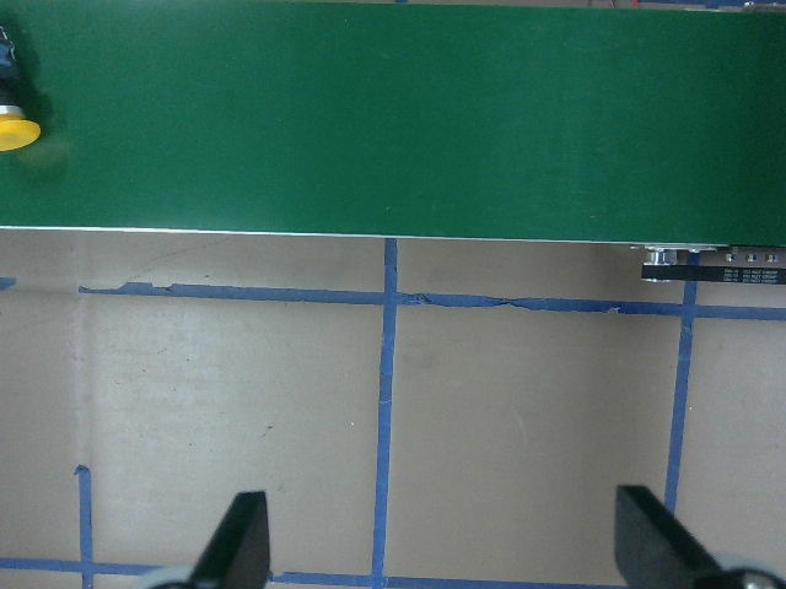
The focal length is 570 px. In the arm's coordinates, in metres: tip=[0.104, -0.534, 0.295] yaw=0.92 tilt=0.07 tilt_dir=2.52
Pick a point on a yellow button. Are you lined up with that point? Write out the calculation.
Yellow button: pixel (17, 131)
Spot straight below the gripper: (415, 356)
Gap right in the picture: about -0.249 m
Gap up in the picture: about 0.161 m
Picture right, in the arm's axes = (cos(yaw), sin(yaw)) = (cos(0.92), sin(0.92)) = (0.606, 0.796)
Picture up, in the arm's axes = (-sin(yaw), cos(yaw)) = (-0.796, 0.606)
Move = gap right * picture right + gap up * picture up = -0.249 * (0.606, 0.796) + 0.161 * (-0.796, 0.606) = (-0.279, -0.101) m
New position = tip + move = (0.104, -0.534) + (-0.279, -0.101) = (-0.175, -0.635) m
Distance to move = sqrt((-0.279)^2 + (-0.101)^2) = 0.297 m
Lined up (within 0.02 m)? 0.297 >= 0.02, so no
